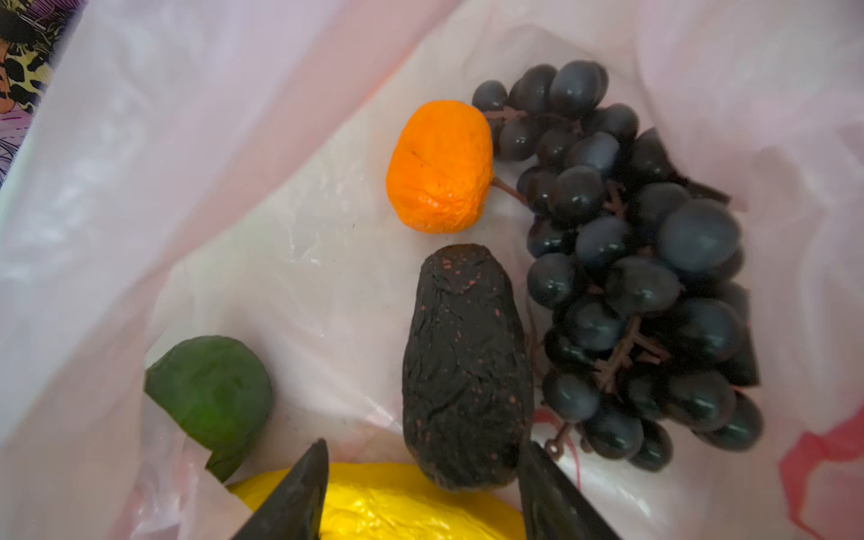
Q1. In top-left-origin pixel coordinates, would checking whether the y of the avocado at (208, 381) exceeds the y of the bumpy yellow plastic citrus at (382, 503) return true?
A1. no

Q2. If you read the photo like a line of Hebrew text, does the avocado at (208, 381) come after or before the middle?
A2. after

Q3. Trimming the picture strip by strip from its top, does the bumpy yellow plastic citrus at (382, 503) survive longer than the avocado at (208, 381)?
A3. yes

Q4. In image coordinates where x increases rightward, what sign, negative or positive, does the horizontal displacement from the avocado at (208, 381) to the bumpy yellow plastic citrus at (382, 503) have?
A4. positive

